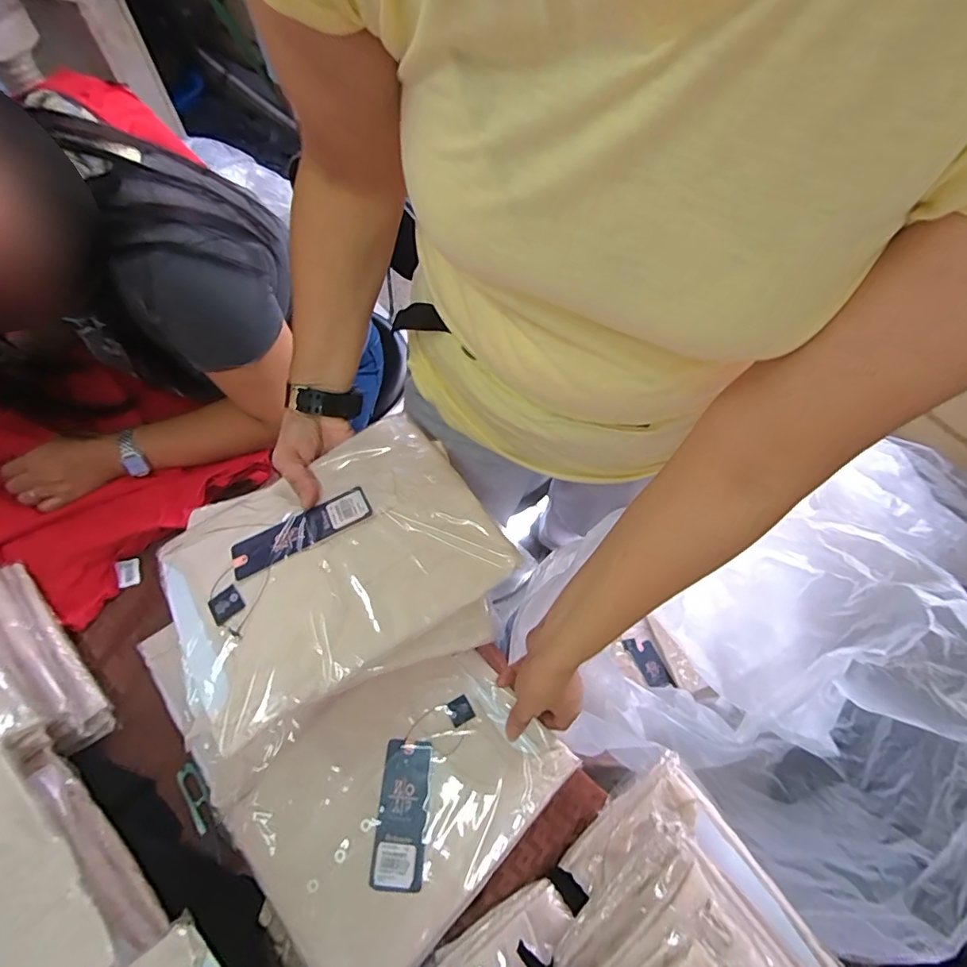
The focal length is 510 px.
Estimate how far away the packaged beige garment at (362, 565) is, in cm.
43.4
